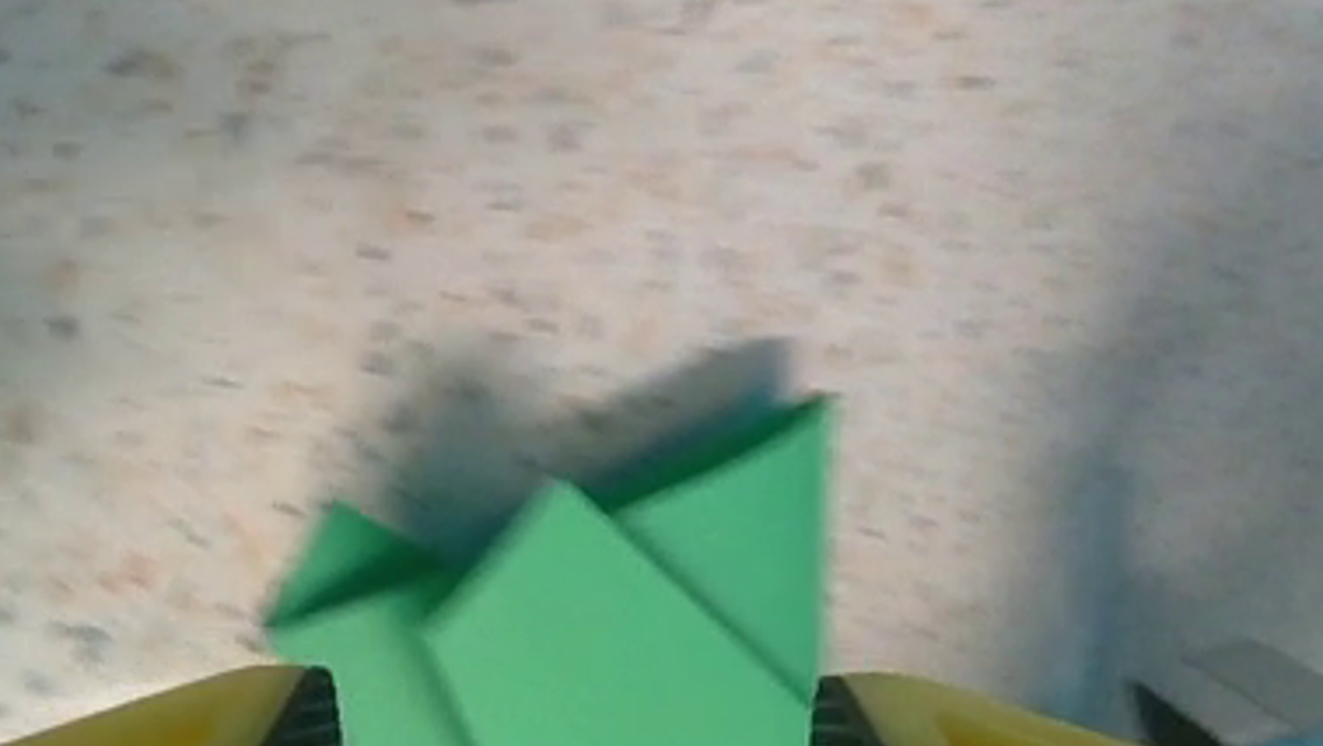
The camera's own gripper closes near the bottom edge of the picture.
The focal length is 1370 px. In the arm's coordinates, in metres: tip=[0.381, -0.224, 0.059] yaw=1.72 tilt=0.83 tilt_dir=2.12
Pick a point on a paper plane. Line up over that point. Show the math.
Paper plane: at (610, 726)
Where the gripper would land: (210, 531)
Error right in the picture: about 0.044 m
Error up in the picture: about -0.034 m
Picture right, in the arm's axes = (cos(yaw), sin(yaw)) = (cos(1.72), sin(1.72)) = (-0.149, 0.989)
Picture up, in the arm's axes = (-sin(yaw), cos(yaw)) = (-0.989, -0.149)
Move = error right * picture right + error up * picture up = 0.044 * (-0.149, 0.989) + (-0.034) * (-0.989, -0.149) = (0.027, 0.049) m
Target = tip + move = (0.381, -0.224) + (0.027, 0.049) = (0.408, -0.175) m
Distance to move = sqrt(0.027^2 + 0.049^2) = 0.056 m
Lined up before the move (within 0.02 m)? 0.056 >= 0.02, so no
